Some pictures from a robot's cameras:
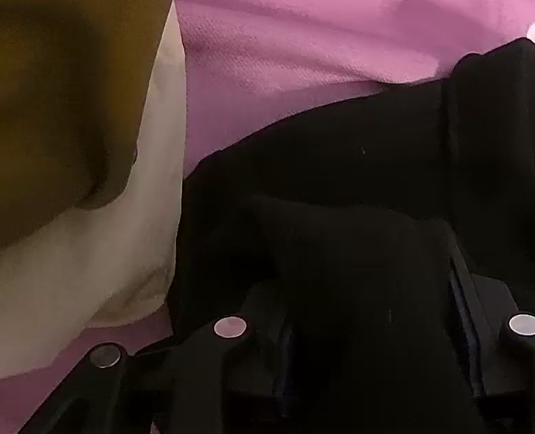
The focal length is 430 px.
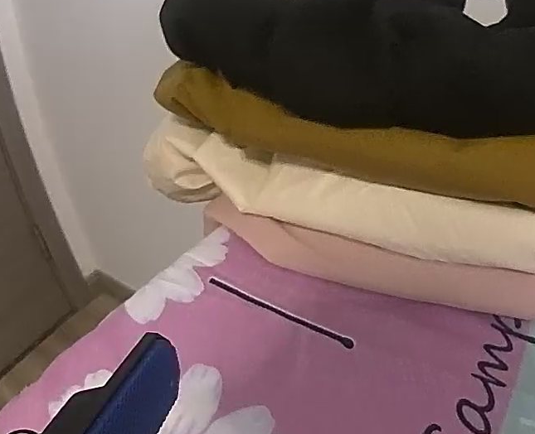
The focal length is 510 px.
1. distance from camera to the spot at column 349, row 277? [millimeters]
~328 millimeters.
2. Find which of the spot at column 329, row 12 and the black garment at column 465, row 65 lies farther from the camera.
The spot at column 329, row 12.
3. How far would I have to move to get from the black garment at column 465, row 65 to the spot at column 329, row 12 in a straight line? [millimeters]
~95 millimeters.
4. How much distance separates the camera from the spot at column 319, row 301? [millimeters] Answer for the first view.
~88 millimeters.
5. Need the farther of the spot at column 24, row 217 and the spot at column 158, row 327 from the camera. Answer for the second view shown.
The spot at column 24, row 217.
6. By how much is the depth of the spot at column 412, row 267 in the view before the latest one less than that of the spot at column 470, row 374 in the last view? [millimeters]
171 millimeters.
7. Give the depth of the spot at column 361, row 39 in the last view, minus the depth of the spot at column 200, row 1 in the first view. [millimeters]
47 millimeters.
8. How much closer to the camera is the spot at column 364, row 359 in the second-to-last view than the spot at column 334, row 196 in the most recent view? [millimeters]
248 millimeters.
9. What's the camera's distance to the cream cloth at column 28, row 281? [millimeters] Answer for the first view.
~88 millimeters.
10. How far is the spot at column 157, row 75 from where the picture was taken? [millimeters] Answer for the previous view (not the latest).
~115 millimeters.
